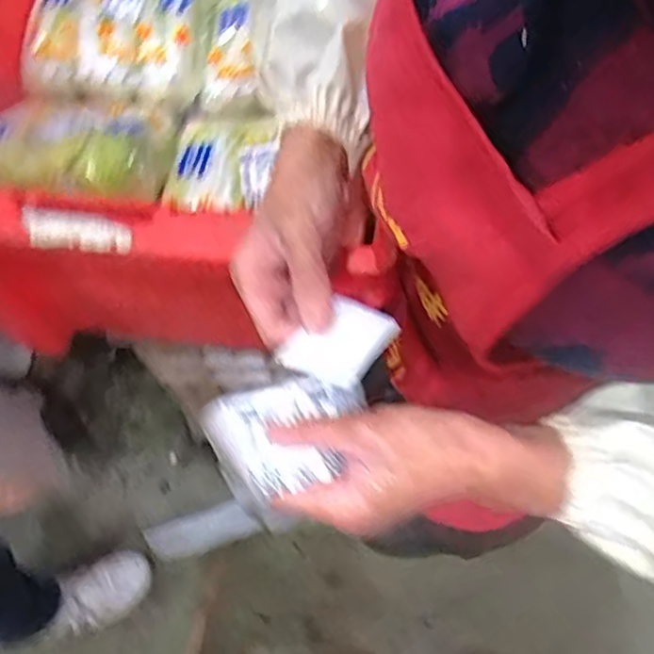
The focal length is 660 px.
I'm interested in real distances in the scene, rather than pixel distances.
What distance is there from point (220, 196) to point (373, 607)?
847 millimetres

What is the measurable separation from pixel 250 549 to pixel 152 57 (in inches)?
34.31

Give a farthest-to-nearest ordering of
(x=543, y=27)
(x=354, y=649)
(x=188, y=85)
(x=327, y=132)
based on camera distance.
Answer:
(x=354, y=649) > (x=188, y=85) > (x=327, y=132) > (x=543, y=27)

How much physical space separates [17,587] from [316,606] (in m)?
0.512

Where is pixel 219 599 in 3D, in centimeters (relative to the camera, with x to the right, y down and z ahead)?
(-19.3, 48.7, 117.3)

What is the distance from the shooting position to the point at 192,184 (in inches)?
22.69

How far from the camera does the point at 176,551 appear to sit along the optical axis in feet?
3.903

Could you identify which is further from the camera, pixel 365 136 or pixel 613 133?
pixel 365 136

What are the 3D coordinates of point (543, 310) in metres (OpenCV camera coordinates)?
(0.090, -0.007, 0.273)

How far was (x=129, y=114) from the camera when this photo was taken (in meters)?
0.598

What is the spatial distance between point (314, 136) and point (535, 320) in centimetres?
17.0

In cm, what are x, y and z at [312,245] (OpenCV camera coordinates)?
(-0.8, -4.3, 34.5)

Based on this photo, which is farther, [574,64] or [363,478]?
[363,478]

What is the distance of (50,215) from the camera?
1.432 feet

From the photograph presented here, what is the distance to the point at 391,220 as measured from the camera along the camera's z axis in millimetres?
343

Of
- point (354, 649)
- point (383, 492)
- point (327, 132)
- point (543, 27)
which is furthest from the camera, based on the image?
point (354, 649)

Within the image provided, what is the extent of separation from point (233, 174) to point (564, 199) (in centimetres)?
37.5

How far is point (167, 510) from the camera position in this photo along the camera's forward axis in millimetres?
1256

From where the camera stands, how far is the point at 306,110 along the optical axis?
37.6 centimetres

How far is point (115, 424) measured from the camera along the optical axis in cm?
131.4

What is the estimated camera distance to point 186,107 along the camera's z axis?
0.647 meters

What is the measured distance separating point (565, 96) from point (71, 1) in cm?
60.9
